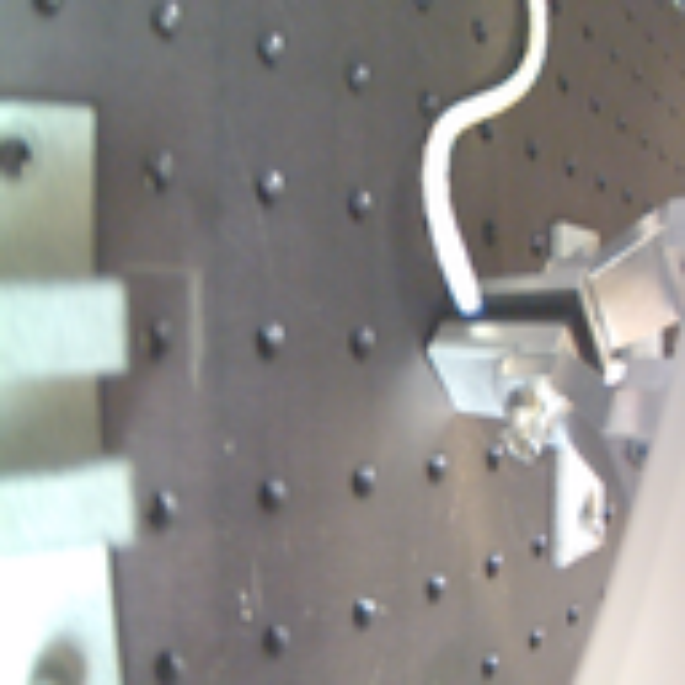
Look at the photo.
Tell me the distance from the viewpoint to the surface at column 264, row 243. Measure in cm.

Estimated at 11.9 cm.

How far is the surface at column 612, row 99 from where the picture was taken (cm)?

It's 22.0 cm away.

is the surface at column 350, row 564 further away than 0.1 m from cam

Yes.

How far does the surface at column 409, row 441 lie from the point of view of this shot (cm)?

Maybe 14.1 cm.

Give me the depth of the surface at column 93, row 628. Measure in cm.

Maybe 9.3 cm.

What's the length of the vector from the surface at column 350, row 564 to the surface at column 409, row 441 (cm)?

Roughly 2.8 cm.

